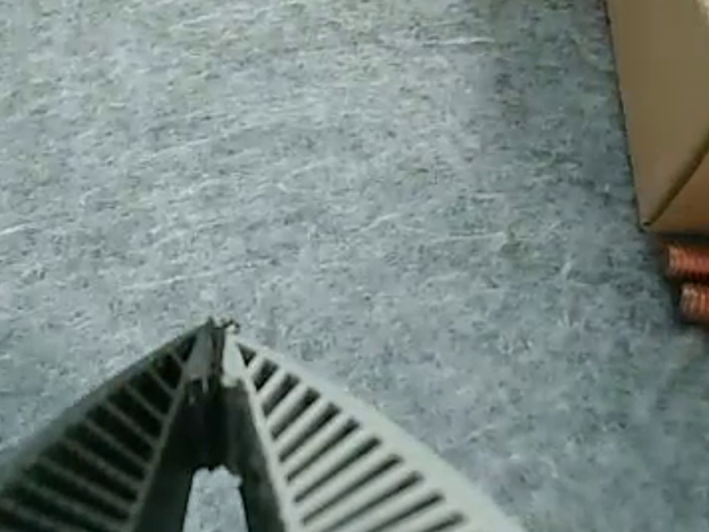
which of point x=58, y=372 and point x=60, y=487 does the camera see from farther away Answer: point x=58, y=372
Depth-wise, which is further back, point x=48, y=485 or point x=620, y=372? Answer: point x=620, y=372
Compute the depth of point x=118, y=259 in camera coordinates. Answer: 20.4 cm
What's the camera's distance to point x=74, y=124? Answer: 22.2 cm
